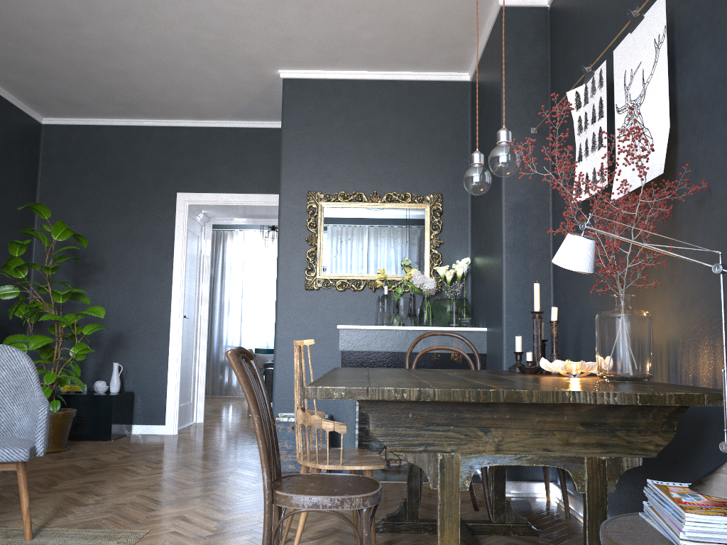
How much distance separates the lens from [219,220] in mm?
6974

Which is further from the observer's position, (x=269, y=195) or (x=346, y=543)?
(x=269, y=195)

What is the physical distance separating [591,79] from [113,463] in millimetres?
3820

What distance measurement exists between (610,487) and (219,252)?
957 cm

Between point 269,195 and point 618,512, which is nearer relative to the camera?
point 618,512

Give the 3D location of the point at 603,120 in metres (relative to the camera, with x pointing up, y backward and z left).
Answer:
(0.70, -2.71, -1.03)

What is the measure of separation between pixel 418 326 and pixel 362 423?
976 millimetres

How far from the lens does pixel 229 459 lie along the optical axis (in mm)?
4576

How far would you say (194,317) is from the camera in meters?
6.65

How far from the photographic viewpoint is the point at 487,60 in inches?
170

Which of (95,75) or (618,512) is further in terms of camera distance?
(95,75)

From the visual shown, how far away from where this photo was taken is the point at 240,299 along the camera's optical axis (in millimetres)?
10539

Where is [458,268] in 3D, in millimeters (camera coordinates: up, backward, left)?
(102, -4615, -695)

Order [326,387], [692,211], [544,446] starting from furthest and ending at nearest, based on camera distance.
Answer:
[692,211], [544,446], [326,387]

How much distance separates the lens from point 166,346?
5.92 meters

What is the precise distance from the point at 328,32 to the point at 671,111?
2723 mm

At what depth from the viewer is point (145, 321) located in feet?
19.5

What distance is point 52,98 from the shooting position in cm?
565

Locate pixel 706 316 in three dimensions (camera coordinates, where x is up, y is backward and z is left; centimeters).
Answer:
(-11, -205, -111)

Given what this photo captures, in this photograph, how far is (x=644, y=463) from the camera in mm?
2471

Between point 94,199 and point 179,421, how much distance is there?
2.31 m

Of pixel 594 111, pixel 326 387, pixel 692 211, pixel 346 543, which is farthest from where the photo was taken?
pixel 594 111

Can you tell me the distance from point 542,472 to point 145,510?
2.16 metres
